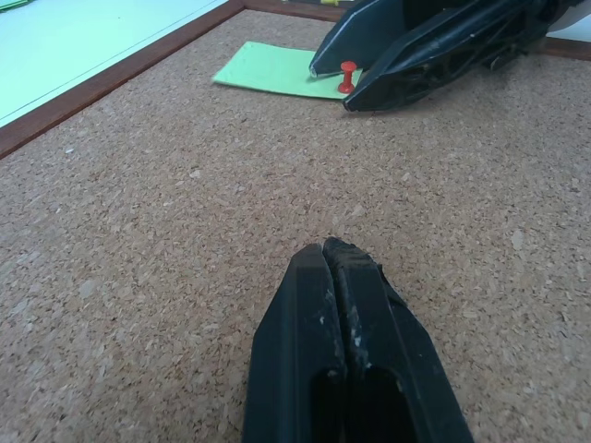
does the camera sit more than 100 millimetres from point (x=269, y=57)
Return a boolean. True
Is point (x=369, y=88) less than 300 millimetres from the camera? Return a boolean. True
Compute the depth of point (x=247, y=353) in camera coordinates. Answer in millimeters. 92
How far is point (x=340, y=159) from where the picture was taken in millimeters? 141
